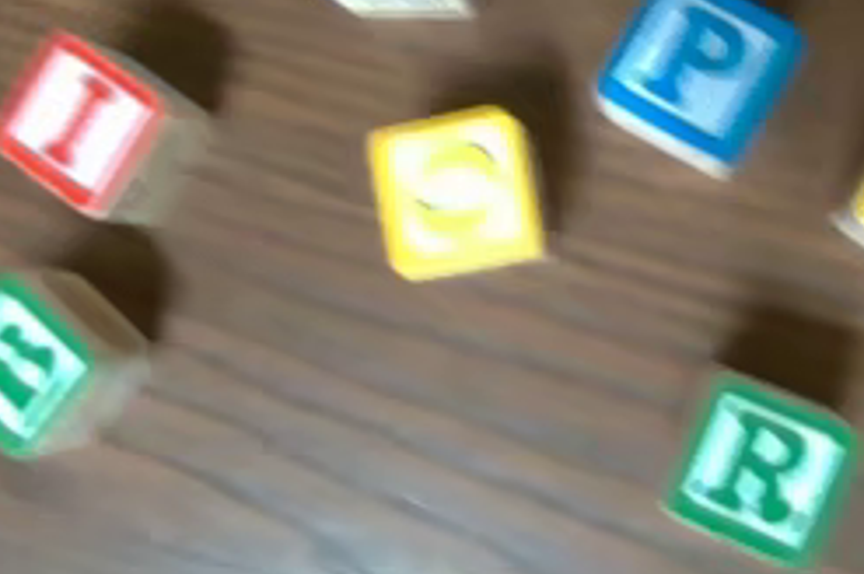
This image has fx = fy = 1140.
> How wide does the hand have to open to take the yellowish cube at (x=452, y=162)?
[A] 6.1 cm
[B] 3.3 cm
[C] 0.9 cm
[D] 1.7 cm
B
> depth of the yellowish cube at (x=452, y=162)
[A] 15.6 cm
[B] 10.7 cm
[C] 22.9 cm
C
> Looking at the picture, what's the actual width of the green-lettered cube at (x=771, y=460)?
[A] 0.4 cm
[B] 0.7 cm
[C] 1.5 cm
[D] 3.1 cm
D
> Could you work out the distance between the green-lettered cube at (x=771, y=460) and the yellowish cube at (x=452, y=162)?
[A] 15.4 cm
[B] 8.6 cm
B
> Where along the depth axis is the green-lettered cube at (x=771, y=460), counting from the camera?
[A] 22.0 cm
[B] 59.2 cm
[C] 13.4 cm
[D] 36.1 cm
A
